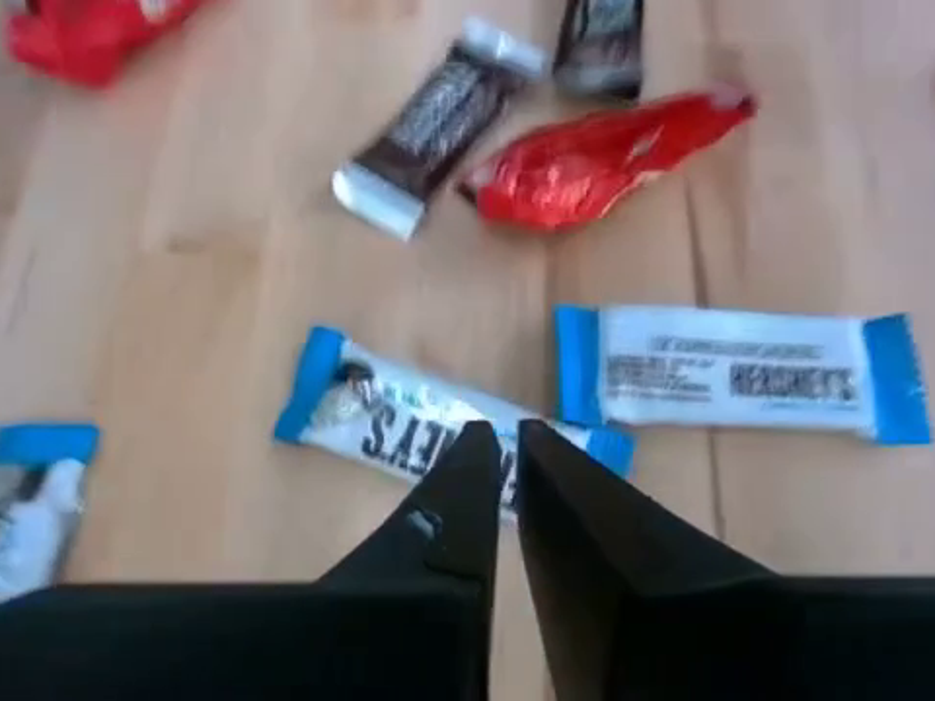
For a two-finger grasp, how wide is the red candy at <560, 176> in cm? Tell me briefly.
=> Roughly 2.4 centimetres.
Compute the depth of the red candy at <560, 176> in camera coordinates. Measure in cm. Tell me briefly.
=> Around 18.0 centimetres.
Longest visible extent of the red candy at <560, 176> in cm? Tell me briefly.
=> Maybe 7.5 centimetres.
